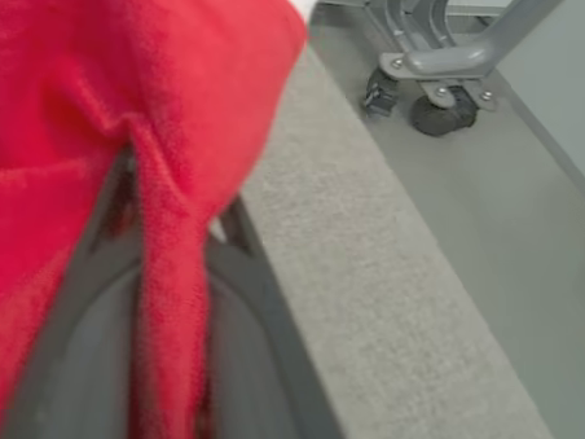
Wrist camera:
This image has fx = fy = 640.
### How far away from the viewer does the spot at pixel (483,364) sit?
8.6 in.

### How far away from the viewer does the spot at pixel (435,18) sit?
35.8 in.

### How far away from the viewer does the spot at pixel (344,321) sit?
7.7 in.

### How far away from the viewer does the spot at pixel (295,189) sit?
8.6 in.

